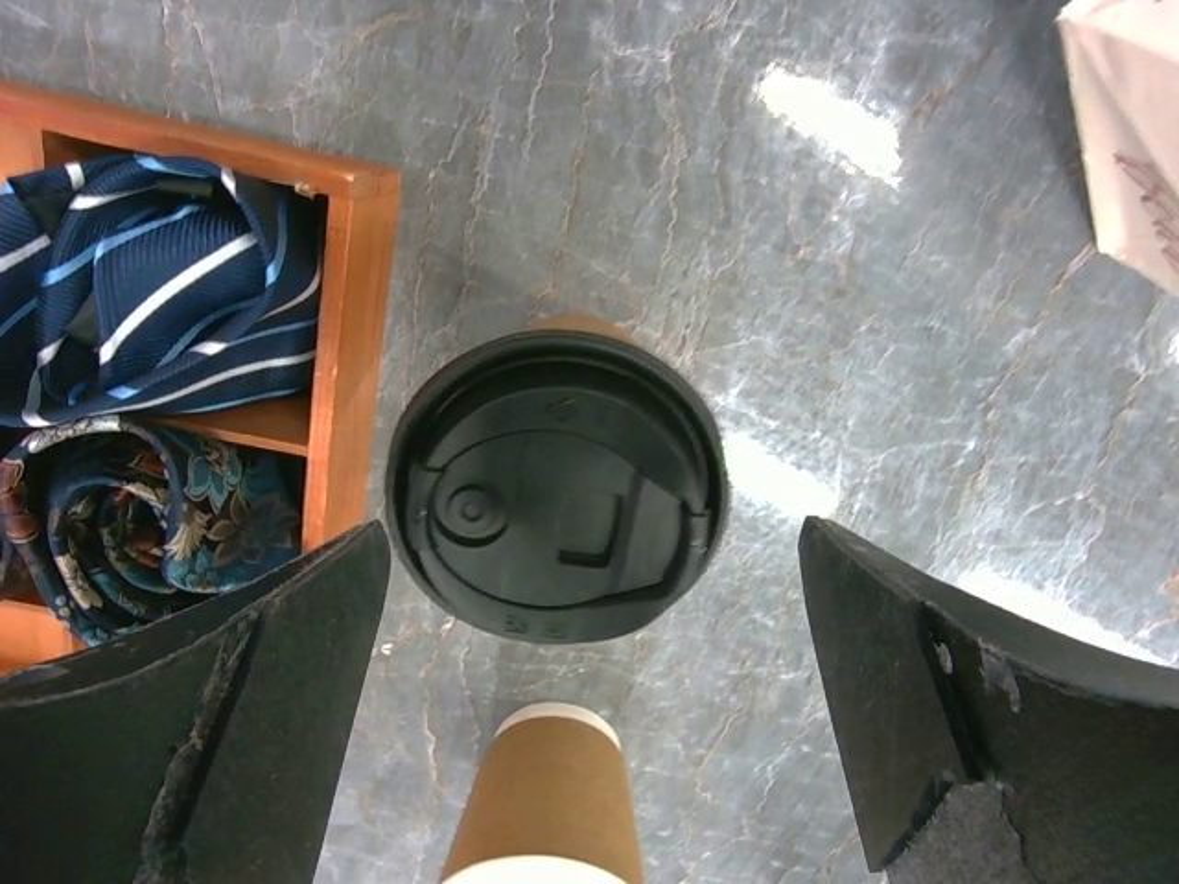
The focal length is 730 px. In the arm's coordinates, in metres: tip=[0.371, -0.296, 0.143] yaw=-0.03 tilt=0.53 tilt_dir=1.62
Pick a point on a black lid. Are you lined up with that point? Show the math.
Black lid: pixel (559, 488)
Going straight down, the gripper lands at: (598, 485)
Error right in the image ≈ -0.010 m
Error up in the image ≈ -0.001 m
Image right, in the arm's axes = (cos(yaw), sin(yaw)) = (cos(-0.03), sin(-0.03)) = (1.000, -0.030)
Image up, in the arm's axes = (-sin(yaw), cos(yaw)) = (0.030, 1.000)
Move = error right · image right + error up · image up = -0.010 · (1.000, -0.030) + (-0.001) · (0.030, 1.000) = (-0.010, -0.001) m
Target = tip + move = (0.371, -0.296) + (-0.010, -0.001) = (0.361, -0.297) m
Length of the move = √((-0.010)² + (-0.001)²) = 0.010 m
Lined up (within 0.02 m)? 0.010 < 0.02, so yes
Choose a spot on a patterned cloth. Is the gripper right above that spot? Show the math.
Patterned cloth: pixel (133, 520)
Going straight down, the gripper lands at: (598, 485)
Error right in the image ≈ -0.167 m
Error up in the image ≈ -0.041 m
Image right, in the arm's axes = (cos(yaw), sin(yaw)) = (cos(-0.03), sin(-0.03)) = (1.000, -0.030)
Image up, in the arm's axes = (-sin(yaw), cos(yaw)) = (0.030, 1.000)
Move = error right · image right + error up · image up = -0.167 · (1.000, -0.030) + (-0.041) · (0.030, 1.000) = (-0.168, -0.036) m
Target = tip + move = (0.371, -0.296) + (-0.168, -0.036) = (0.203, -0.332) m
Length of the move = √((-0.168)² + (-0.036)²) = 0.172 m
Lined up (within 0.02 m)? 0.172 ≥ 0.02, so no
